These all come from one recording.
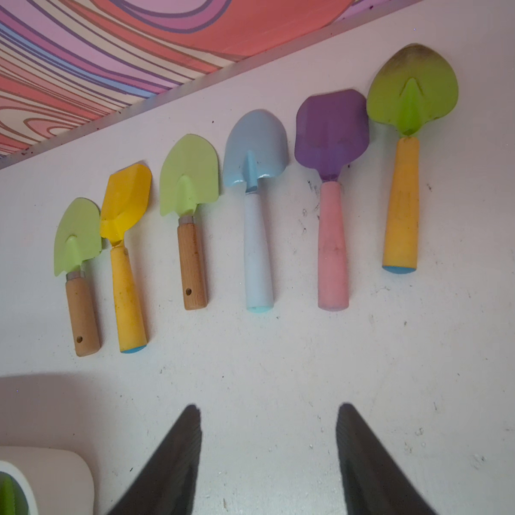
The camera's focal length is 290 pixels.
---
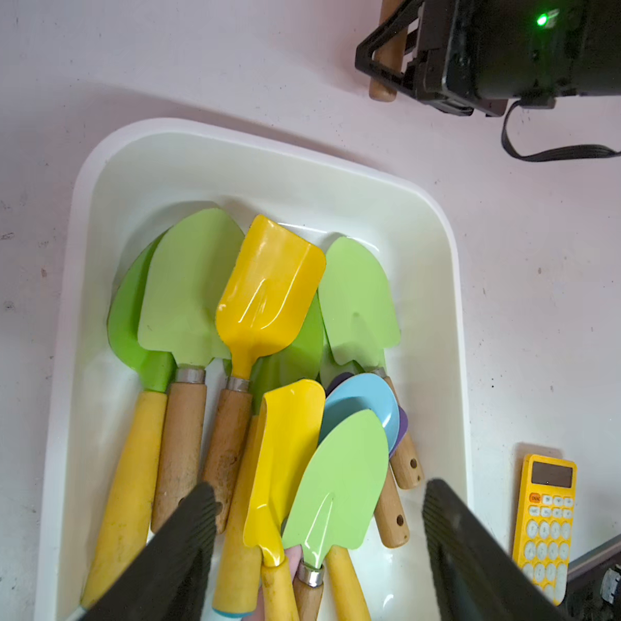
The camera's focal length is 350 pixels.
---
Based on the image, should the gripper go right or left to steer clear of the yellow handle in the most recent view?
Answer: right
